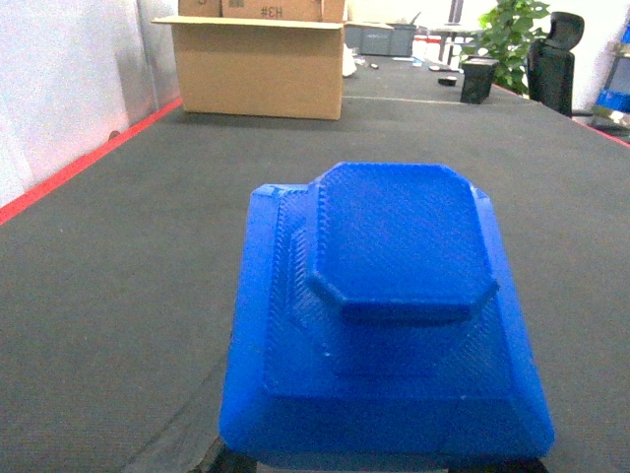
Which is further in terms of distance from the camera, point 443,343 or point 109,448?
point 109,448

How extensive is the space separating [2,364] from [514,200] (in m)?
0.76

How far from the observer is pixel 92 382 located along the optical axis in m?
0.35

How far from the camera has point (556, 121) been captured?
1272 millimetres

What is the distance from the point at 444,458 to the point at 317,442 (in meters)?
0.02

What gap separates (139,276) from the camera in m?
0.48

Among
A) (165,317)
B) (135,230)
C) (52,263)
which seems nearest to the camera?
(165,317)

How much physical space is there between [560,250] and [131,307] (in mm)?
568

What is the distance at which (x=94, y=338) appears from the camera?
38.9 centimetres

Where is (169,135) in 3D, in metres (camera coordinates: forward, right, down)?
(0.976, -0.380, -0.273)

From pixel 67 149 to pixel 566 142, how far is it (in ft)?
3.95

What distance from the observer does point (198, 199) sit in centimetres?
67.3

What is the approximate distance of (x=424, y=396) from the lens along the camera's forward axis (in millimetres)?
61

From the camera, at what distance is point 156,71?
1198 mm

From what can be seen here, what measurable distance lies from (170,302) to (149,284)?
4.7 centimetres

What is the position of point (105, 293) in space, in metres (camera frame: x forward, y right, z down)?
(0.449, -0.248, 0.053)

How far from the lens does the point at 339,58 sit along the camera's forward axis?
106.2 cm

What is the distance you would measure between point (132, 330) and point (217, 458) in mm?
382

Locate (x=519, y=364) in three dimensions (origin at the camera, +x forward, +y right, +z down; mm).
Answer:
(64, 31, 19)

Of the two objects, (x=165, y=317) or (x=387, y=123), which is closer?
(x=165, y=317)

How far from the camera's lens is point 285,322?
64mm

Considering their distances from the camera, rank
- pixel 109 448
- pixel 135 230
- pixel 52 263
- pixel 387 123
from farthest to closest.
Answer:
pixel 387 123
pixel 135 230
pixel 52 263
pixel 109 448

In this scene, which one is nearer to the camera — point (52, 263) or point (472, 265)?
point (472, 265)
